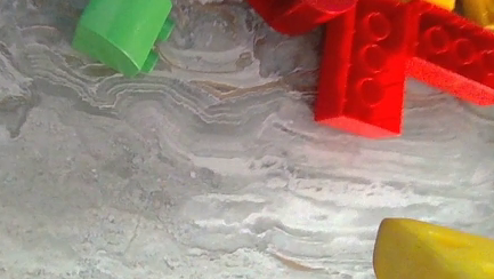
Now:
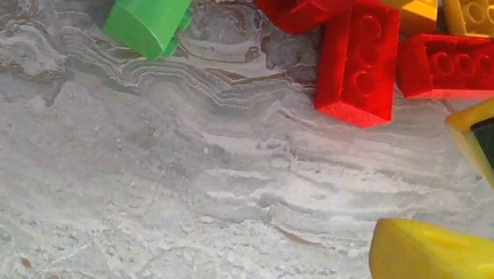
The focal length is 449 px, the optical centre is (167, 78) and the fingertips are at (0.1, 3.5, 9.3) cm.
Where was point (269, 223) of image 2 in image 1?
[265, 250]
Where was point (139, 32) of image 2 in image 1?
[111, 51]
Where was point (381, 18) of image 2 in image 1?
[390, 15]
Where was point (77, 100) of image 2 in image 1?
[45, 127]
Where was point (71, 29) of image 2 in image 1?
[36, 46]
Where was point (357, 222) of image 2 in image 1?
[363, 242]
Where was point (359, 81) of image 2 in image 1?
[365, 89]
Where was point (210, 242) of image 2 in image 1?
[199, 277]
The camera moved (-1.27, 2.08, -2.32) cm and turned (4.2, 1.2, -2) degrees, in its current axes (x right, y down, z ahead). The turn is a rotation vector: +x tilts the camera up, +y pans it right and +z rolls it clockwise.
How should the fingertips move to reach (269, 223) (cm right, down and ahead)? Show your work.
Same point in image 1: (265, 250)
Lens distortion: small
With the camera's turn undone = (265, 250) rotated by (-4.2, -1.2, 2) degrees = (251, 291)
Parallax in y = 291 - 223 = 68 px
Pixels from centre = 291 - 78 = 213 px
Depth = (focal length * move down - pixels from centre * move ahead) / parallax = (449 * 2.08 - 213 * (-2.32)) / 68 = (933.92 - (-494.16)) / 68 = 1428.08 / 68 = 21.0 cm
Right of the camera = (x - centre x) * depth / focal length = (269 - 167) * 21.0 / 449 = 4.8 cm
Down from the camera = (y - centre y) * depth / focal length = (223 - 78) * 21.0 / 449 = 6.8 cm
Offset = (right, down, depth) - fingertips = (4.8, 6.8, 21.0) - (0.1, 3.5, 9.3) = (4.7, 3.3, 11.7) cm
Would closing now pinch that exact spot? no
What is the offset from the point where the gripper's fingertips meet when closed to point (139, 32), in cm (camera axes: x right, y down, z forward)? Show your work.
Same point in image 1: (111, 51)
Lens distortion: small
With the camera's turn undone = (111, 51) rotated by (-4.2, -1.2, 2) degrees = (102, 82)
Parallax in y = 82 - 32 = 50 px
Pixels from centre = 82 - 78 = 4 px
Depth = (focal length * move down - pixels from centre * move ahead) / parallax = (449 * 2.08 - 4 * (-2.32)) / 50 = (933.92 - (-9.28)) / 50 = 943.2 / 50 = 18.9 cm
Right of the camera = (x - centre x) * depth / focal length = (139 - 167) * 18.9 / 449 = -1.2 cm
Down from the camera = (y - centre y) * depth / focal length = (32 - 78) * 18.9 / 449 = -1.9 cm
Offset = (right, down, depth) - fingertips = (-1.2, -1.9, 18.9) - (0.1, 3.5, 9.3) = (-1.3, -5.4, 9.6) cm
Would closing now pinch that exact spot? no
